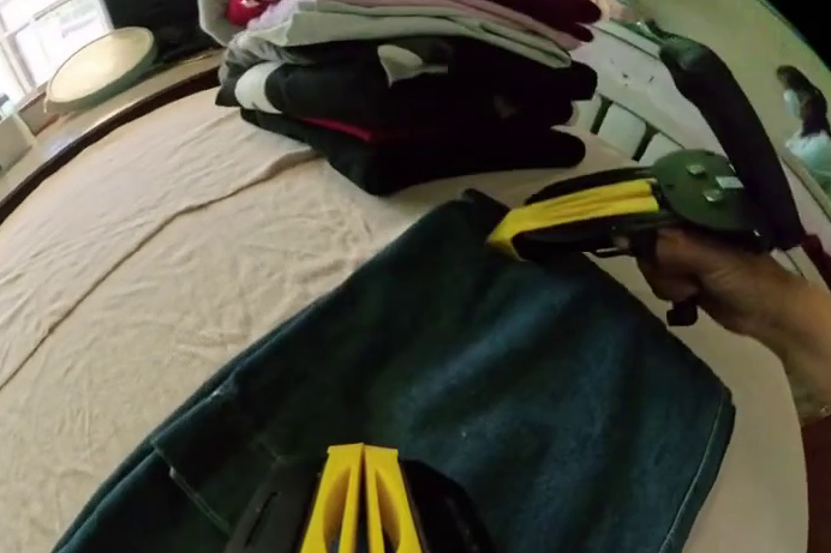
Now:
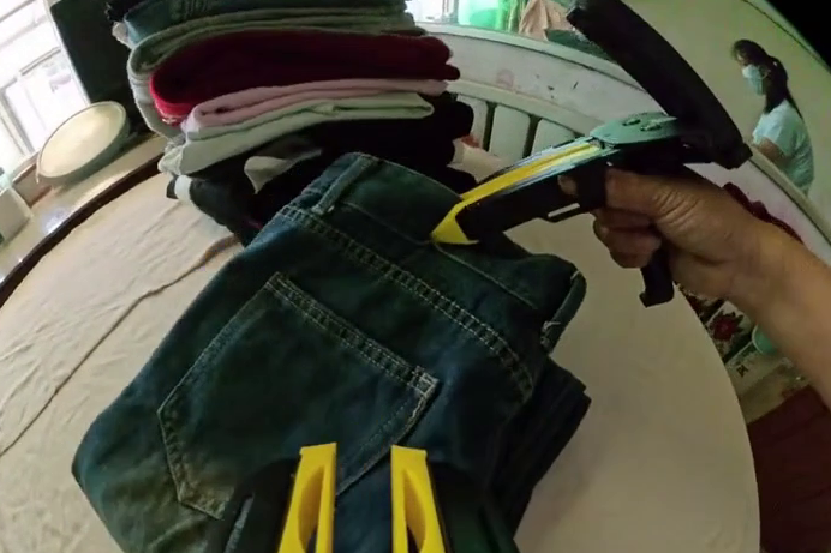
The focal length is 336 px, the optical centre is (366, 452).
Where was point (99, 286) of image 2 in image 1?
[116, 202]
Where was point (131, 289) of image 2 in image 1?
[163, 204]
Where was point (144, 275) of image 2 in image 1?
[181, 188]
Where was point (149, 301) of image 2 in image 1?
[189, 217]
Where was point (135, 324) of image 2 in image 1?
[168, 244]
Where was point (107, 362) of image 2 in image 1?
[126, 292]
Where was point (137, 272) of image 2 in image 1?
[171, 186]
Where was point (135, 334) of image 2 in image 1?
[169, 256]
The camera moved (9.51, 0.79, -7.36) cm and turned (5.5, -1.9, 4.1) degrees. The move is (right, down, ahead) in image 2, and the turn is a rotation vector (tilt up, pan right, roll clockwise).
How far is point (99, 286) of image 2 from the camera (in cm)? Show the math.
In image 1: (116, 202)
Lens distortion: too large to triangulate
Depth by eye ~ 34.4 cm
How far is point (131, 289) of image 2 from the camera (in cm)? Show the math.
In image 1: (163, 204)
Lens distortion: too large to triangulate
Depth by eye ~ 33.2 cm
